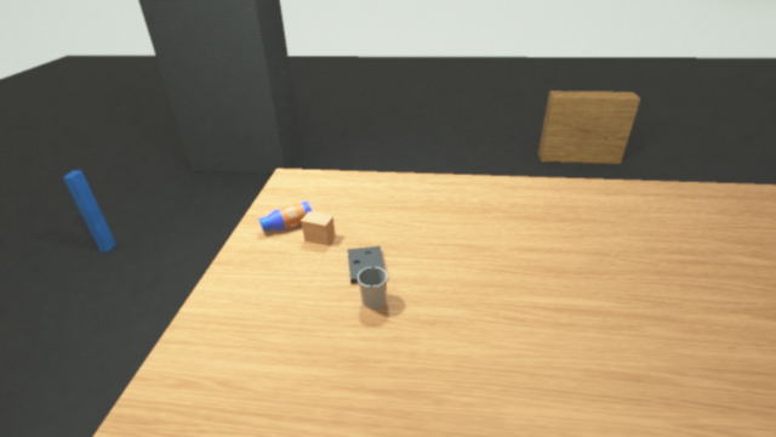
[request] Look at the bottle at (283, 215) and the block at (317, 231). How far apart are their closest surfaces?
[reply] About 2.4 cm.
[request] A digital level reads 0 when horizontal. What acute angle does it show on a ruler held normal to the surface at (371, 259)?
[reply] About 88°.
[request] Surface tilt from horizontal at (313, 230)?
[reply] About 89°.
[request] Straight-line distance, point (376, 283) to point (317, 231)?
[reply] About 19.3 cm.
